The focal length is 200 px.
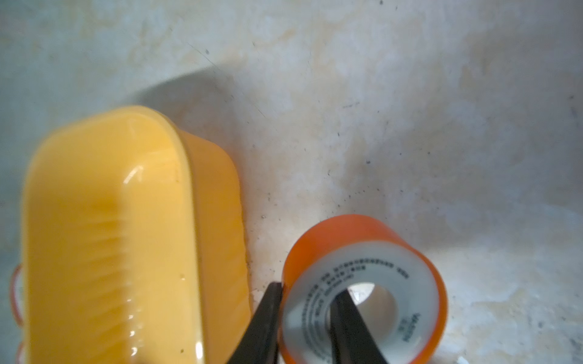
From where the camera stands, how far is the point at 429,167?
134 mm

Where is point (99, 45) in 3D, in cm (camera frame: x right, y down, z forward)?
(-23.0, -14.2, 23.4)

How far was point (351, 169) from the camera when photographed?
148mm

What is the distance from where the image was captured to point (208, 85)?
0.613 feet

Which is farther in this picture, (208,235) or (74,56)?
(74,56)

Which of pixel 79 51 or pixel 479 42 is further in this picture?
pixel 79 51

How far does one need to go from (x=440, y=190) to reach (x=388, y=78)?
7.8 centimetres

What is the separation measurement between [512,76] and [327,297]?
160 millimetres

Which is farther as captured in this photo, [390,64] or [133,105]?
[133,105]

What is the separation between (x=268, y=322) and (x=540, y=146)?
0.557 ft

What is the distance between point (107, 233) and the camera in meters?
0.184

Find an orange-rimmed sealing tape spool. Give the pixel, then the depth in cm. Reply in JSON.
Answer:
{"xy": [363, 245], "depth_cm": 7.2}

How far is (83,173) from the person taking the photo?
0.162m

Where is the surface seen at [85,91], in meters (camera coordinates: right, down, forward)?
(-0.253, -0.095, 0.240)

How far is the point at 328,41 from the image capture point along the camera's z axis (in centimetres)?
15.5

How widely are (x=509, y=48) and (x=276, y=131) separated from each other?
6.13 inches

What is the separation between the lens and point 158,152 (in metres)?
0.180

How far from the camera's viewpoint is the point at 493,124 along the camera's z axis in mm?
124
